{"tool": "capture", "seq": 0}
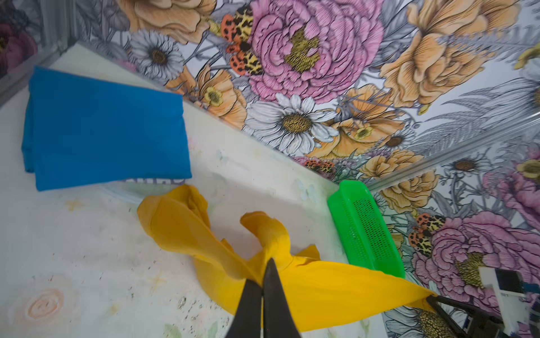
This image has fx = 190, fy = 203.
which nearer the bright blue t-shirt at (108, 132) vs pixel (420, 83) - the bright blue t-shirt at (108, 132)
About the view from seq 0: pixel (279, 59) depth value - 0.502m
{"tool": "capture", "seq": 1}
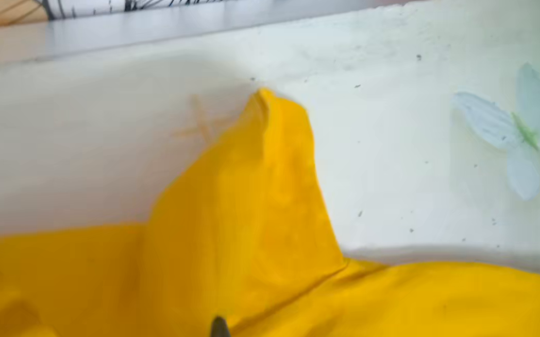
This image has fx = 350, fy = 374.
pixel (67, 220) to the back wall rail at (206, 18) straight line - 0.140m
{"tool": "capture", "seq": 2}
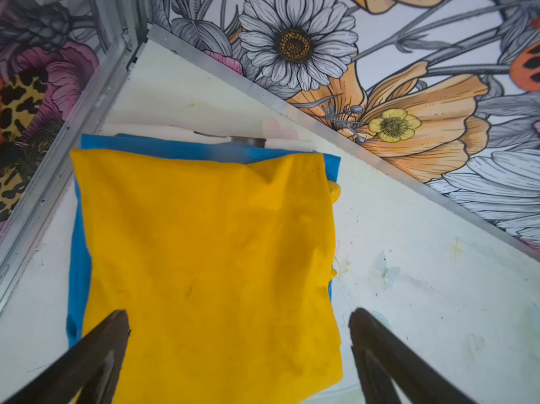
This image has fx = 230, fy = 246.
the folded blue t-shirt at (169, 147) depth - 0.204m
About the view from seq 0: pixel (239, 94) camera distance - 0.586m
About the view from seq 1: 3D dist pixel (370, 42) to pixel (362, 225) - 0.119m
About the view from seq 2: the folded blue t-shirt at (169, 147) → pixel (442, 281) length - 0.426m
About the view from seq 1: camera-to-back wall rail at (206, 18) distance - 0.211m
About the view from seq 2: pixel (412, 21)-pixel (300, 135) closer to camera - pixel (412, 21)
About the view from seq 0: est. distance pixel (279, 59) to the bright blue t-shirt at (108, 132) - 0.418m
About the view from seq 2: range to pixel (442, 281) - 0.387m
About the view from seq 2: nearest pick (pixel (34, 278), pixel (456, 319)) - pixel (34, 278)
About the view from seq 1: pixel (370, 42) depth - 0.251m
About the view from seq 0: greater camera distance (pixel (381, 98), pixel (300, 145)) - pixel (300, 145)
